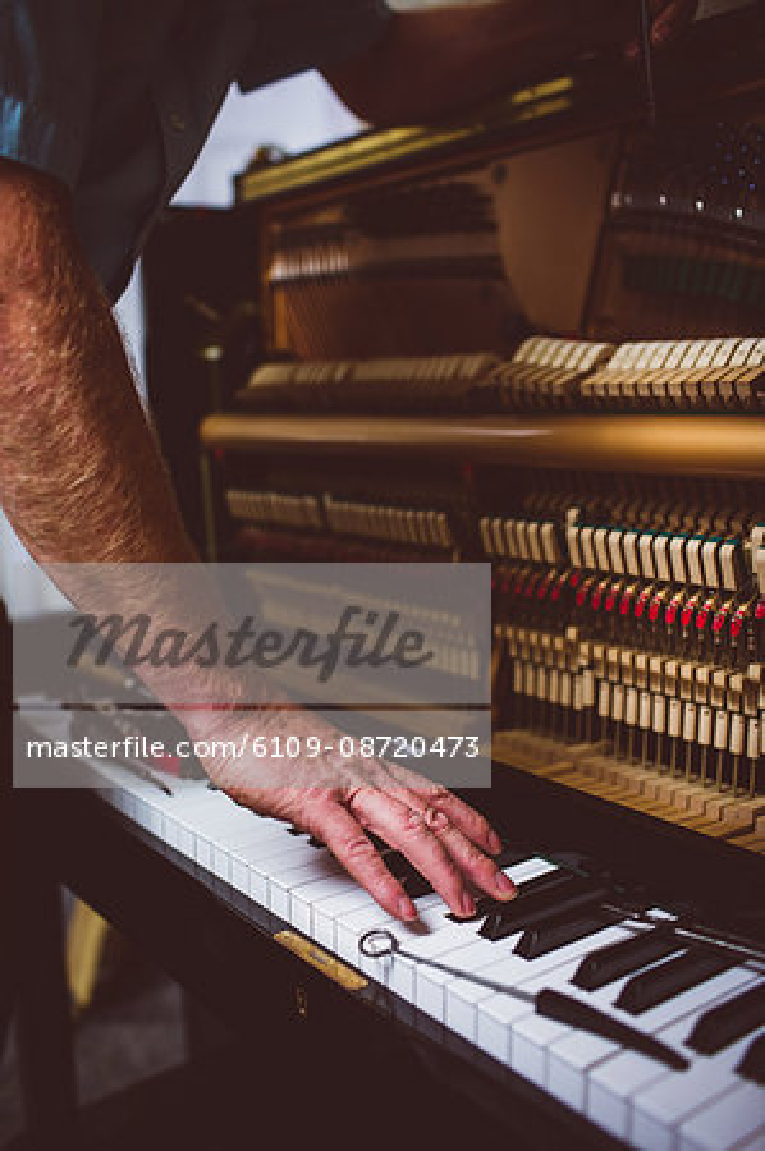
Q1. Depth reading at the white piano key at column 295, row 881? Round it.
A1. 1.02 m

Q2. camera to the spot at column 395, row 668 distance pls
Round it.
A2. 1.34 m

Q3. Looking at this photo, would you say the spot at column 553, row 599 is nearer to the camera than the spot at column 282, row 630?
A3. yes

Q4. What's the depth of the spot at column 694, row 175 in this frame? Round it.
A4. 1.14 m

Q5. How far would I have to move to get from the white piano key at column 295, row 881 to the spot at column 553, row 599 in a straight line? Round it.
A5. 0.30 m

